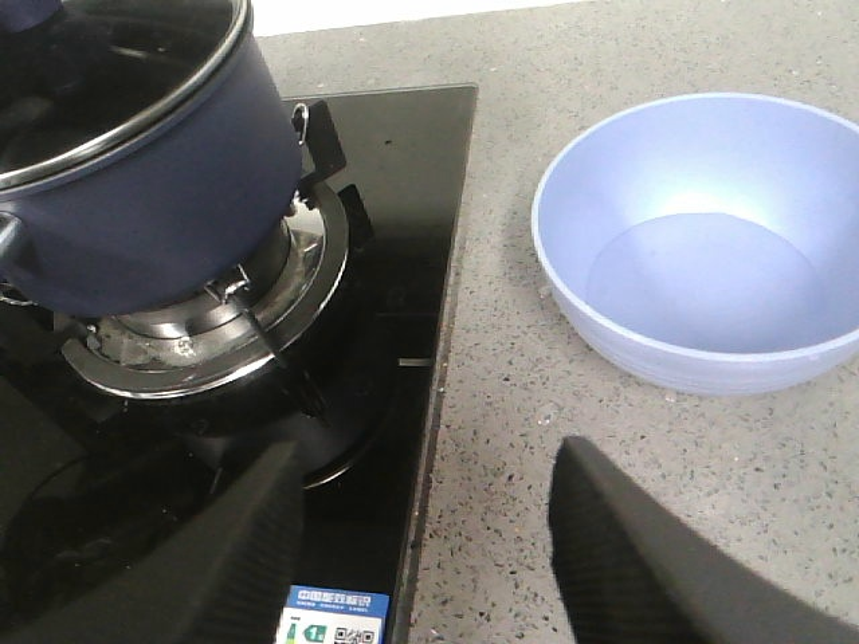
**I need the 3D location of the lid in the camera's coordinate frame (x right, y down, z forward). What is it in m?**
(-0.130, -0.104, 0.263)

